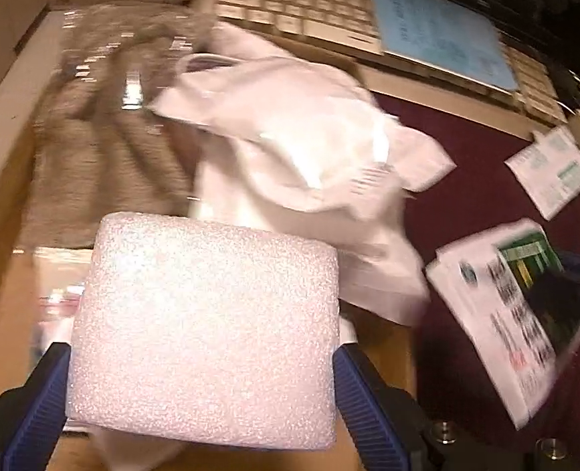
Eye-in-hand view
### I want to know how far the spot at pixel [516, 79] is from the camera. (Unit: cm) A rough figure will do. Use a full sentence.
The spot at pixel [516, 79] appears at a camera distance of 41 cm.

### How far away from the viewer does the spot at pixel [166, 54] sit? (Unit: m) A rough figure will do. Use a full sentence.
The spot at pixel [166, 54] has a depth from the camera of 0.23 m.

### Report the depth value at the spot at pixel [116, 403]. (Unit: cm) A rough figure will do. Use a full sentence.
The distance between the lens and the spot at pixel [116, 403] is 10 cm.

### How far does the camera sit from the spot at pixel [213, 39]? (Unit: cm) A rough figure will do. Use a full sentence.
The spot at pixel [213, 39] has a depth from the camera of 26 cm.

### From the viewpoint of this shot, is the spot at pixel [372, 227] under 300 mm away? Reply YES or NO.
YES

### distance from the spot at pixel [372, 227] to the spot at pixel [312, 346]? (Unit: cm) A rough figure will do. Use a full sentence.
The segment joining the spot at pixel [372, 227] and the spot at pixel [312, 346] has a length of 9 cm.

